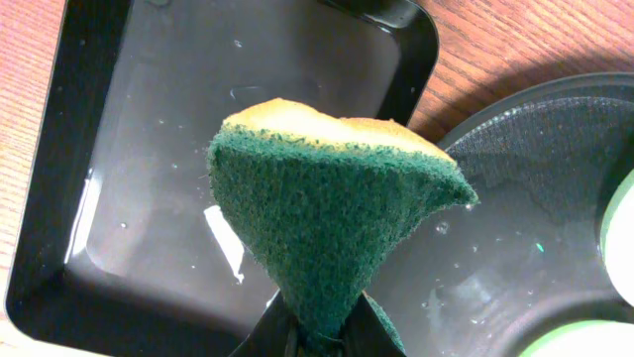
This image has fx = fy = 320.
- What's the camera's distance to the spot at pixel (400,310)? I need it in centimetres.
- 26.8 centimetres
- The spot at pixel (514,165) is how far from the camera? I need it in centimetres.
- 24.3 centimetres
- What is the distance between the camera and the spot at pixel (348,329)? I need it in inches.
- 2.7 inches
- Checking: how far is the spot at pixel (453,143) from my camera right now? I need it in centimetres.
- 22.9 centimetres
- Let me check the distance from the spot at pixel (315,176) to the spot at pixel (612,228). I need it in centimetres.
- 30.2 centimetres
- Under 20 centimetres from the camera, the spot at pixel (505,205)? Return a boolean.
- False
